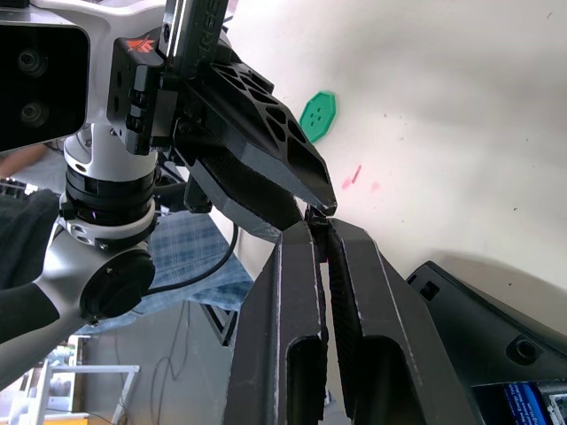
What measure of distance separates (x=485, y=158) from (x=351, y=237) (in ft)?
0.487

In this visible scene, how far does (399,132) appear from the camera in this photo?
24.6 centimetres

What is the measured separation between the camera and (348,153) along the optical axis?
0.286 m

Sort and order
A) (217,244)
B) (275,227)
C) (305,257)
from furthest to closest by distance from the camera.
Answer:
(217,244), (275,227), (305,257)

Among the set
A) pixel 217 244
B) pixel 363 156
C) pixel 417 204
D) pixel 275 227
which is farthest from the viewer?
pixel 217 244

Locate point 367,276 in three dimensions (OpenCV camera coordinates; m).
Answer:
(0.016, 0.014, 0.068)

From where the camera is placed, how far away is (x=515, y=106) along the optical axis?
0.603 feet

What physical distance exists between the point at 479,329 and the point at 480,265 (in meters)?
0.043

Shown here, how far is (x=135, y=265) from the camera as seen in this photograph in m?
0.281

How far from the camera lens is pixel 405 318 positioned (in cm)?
6.1

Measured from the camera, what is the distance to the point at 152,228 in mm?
290

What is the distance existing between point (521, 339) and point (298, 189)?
109 mm

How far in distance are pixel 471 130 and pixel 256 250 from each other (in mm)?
229

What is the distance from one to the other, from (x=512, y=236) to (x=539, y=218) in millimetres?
14

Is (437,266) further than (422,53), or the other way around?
(422,53)

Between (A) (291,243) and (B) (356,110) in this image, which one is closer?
(A) (291,243)

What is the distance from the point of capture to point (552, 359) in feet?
0.410

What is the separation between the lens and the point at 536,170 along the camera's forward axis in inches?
6.61

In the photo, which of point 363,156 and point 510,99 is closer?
point 510,99

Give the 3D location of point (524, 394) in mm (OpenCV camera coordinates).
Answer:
(90, 71, 130)

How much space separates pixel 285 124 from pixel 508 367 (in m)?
0.125

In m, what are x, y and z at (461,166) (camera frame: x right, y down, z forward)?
(0.101, -0.023, 0.201)

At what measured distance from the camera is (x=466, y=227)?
0.189 m
